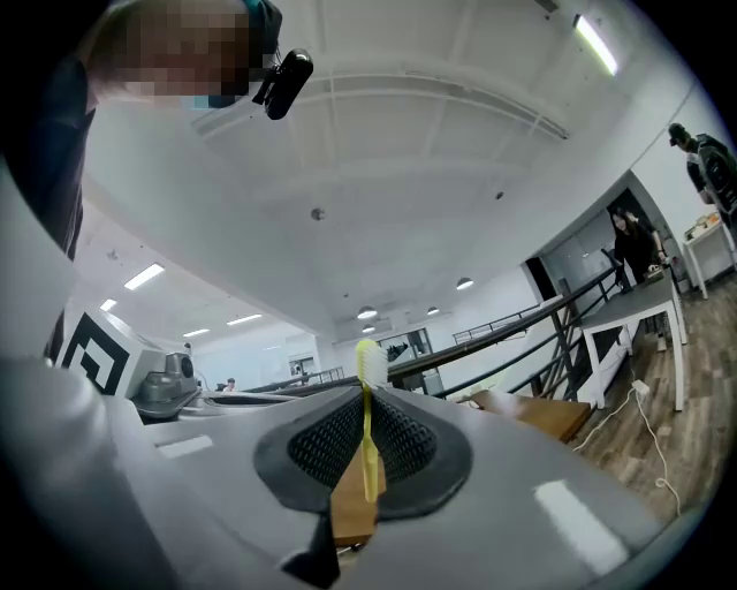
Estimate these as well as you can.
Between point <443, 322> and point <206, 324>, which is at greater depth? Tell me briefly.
Comparing point <206, 324> and point <443, 322>, the more distant object is point <443, 322>.

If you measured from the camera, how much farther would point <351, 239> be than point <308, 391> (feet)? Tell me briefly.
The difference in camera distance, point <351, 239> minus point <308, 391>, is 9.0 ft.

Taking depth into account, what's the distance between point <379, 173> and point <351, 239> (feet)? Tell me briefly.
Point <351, 239> lies at a distance from point <379, 173> of about 4.9 ft.

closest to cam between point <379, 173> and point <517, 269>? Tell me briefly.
Of point <379, 173> and point <517, 269>, the one in front from the camera's view is point <379, 173>.

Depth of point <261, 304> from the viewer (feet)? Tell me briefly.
From the lens, point <261, 304> is about 7.9 ft away.

